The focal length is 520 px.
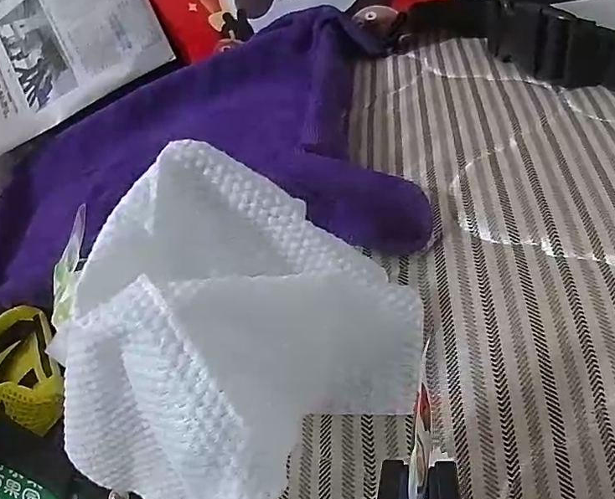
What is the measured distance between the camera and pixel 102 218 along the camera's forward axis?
35.6 centimetres

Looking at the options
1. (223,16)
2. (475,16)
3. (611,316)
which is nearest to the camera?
(611,316)

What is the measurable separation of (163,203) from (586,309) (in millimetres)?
148

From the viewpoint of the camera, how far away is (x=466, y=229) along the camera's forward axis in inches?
8.53

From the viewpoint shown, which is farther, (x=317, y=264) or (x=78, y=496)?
(x=78, y=496)

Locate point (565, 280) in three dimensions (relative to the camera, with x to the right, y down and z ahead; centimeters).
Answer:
(9.7, 1.0, 17.8)

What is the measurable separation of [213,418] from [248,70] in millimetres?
327

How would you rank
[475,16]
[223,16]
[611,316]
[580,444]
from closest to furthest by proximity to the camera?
[580,444]
[611,316]
[475,16]
[223,16]

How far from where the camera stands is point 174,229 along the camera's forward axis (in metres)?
0.149

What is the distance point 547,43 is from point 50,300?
325 mm

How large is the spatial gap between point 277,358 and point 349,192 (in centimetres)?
10.2

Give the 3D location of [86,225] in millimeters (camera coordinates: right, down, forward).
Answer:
(-166, -23, 363)

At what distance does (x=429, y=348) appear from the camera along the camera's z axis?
0.596ft

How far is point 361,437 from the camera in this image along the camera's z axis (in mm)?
169

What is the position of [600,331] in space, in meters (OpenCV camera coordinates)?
(0.102, 0.026, 0.158)

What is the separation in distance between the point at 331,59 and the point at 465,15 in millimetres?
112

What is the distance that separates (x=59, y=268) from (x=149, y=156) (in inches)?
7.71

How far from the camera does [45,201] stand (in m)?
0.440

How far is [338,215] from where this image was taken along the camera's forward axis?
0.225 m

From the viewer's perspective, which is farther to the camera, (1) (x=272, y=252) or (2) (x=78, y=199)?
(2) (x=78, y=199)

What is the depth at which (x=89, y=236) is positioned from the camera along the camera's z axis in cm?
34.8

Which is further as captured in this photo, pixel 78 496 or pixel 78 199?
pixel 78 199

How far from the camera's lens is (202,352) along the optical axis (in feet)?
0.415
